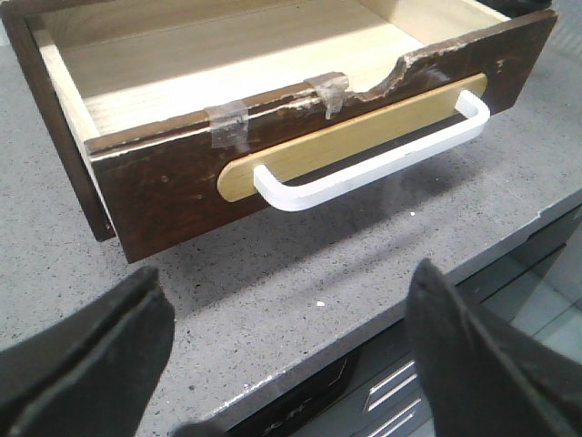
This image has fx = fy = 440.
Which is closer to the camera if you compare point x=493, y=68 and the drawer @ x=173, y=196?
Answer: The drawer @ x=173, y=196 is nearer the lens.
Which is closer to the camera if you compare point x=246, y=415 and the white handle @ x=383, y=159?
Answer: The white handle @ x=383, y=159 is nearer the lens.
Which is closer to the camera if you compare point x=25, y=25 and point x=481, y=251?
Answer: Point x=25, y=25 is nearer the lens.
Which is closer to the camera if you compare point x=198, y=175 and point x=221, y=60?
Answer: Point x=198, y=175 is nearer the lens.
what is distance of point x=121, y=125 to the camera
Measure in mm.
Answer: Close to 318 millimetres.
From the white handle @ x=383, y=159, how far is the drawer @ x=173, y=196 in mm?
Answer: Somewhere around 115 millimetres.
